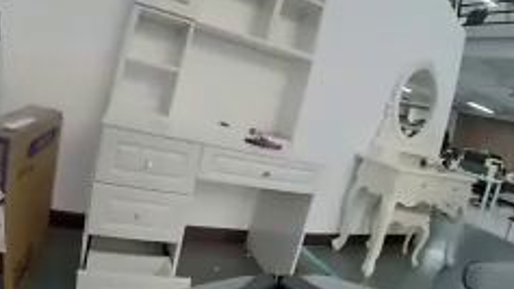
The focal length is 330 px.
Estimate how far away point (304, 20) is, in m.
1.958
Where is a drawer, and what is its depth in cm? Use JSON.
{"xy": [135, 159], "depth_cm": 117.0}
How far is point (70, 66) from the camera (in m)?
1.502
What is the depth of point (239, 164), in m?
1.350
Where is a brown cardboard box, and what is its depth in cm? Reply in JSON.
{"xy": [16, 148], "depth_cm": 92.5}
